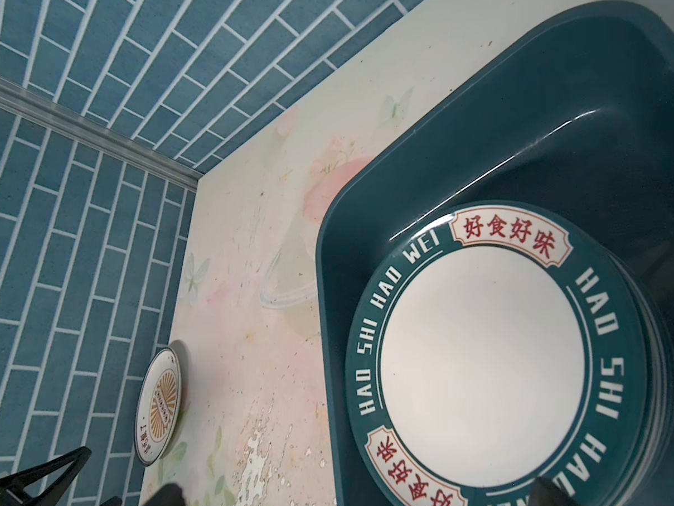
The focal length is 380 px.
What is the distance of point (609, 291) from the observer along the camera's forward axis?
0.171 meters

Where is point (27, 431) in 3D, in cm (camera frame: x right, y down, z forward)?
(-49.2, 26.7, 59.4)

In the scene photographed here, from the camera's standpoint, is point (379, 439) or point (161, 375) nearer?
point (379, 439)

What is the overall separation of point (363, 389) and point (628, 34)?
9.73 inches

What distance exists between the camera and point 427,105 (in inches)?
15.16

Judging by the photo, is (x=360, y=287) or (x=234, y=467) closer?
(x=360, y=287)

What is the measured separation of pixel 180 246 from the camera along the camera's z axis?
2.705ft

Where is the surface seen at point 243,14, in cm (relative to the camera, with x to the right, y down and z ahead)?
(-11.9, -28.3, 51.1)

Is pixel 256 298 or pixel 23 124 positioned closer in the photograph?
pixel 256 298

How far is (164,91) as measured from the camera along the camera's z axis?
0.651 metres

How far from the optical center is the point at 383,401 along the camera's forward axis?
0.255 meters

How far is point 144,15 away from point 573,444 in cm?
63.2

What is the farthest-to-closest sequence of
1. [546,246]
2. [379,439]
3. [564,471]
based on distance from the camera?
1. [379,439]
2. [546,246]
3. [564,471]

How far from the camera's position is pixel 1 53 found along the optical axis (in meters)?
0.614

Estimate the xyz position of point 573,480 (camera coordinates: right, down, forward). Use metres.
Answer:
(0.107, 0.096, 0.159)

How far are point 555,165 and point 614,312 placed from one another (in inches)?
5.14

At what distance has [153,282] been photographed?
30.62 inches

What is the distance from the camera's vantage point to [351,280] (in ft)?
1.079

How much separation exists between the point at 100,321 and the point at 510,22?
0.753 meters

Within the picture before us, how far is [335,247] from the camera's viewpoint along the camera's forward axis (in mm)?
331

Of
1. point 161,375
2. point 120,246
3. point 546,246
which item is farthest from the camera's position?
point 120,246

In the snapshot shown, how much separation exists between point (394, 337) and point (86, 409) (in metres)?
0.647

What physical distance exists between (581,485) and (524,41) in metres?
0.229
